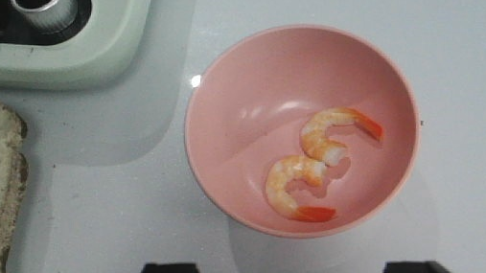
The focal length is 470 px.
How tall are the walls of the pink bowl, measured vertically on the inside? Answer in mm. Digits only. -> 51
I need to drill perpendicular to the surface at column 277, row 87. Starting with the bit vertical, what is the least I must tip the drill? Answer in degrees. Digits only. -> 60
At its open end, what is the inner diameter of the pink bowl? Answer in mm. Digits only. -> 129
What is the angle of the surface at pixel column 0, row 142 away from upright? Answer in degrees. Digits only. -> 87
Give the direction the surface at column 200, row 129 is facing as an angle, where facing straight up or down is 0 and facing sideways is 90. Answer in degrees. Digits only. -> 63
